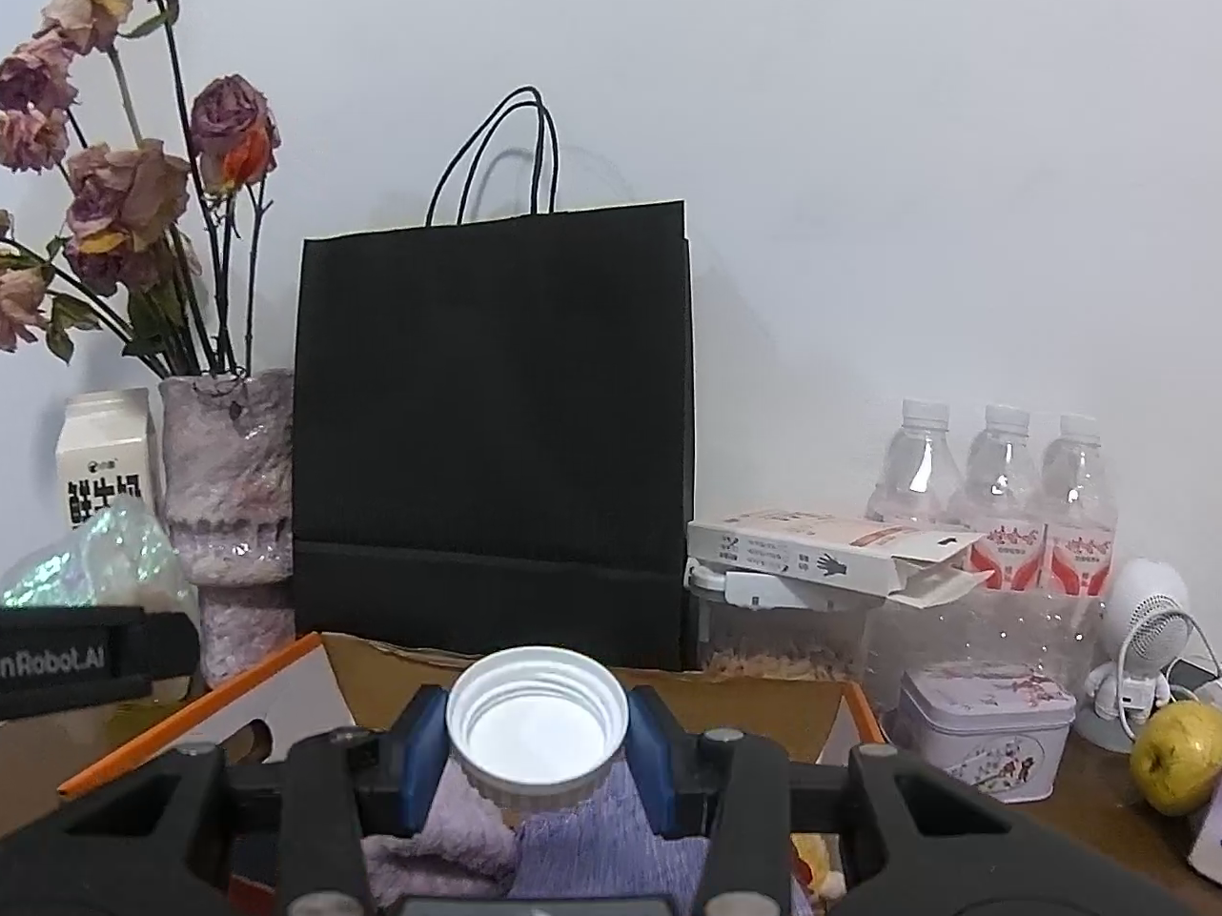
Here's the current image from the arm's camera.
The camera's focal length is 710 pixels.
[request] Moving the flat white card box at [823, 559] toward the white ribbed plastic screw cap at [537, 731]: up or down, as seen in the picture?
[reply] down
[request] quick one: does the small floral tin at [985, 726] move right or left to get to the white ribbed plastic screw cap at [537, 731]?
[reply] left
[request] Which way does the small floral tin at [985, 726] need to move relative to the camera to reach the white ribbed plastic screw cap at [537, 731], farther or closer?
[reply] closer
[request] Keeping the camera still, which direction would the flat white card box at [823, 559] have to move to be centred left-to-right in the image? Answer left or right.
[reply] left
[request] When the white ribbed plastic screw cap at [537, 731] is moved over to the flat white card box at [823, 559], does it end up farther from the camera or closer to it?
[reply] farther
